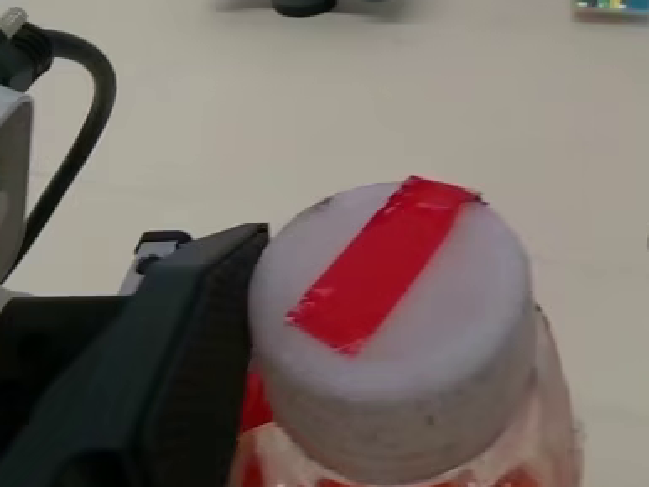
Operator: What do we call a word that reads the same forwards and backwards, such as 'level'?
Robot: It is called a palindrome.
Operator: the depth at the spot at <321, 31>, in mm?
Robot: about 603 millimeters
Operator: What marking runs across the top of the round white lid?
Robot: A strip of red tape runs diagonally across it.
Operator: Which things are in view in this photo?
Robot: There is a bottle with a white cap, a dark gripper finger, a black cable, a pale surface, and partly visible objects at the top edge.
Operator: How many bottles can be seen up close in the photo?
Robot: One bottle
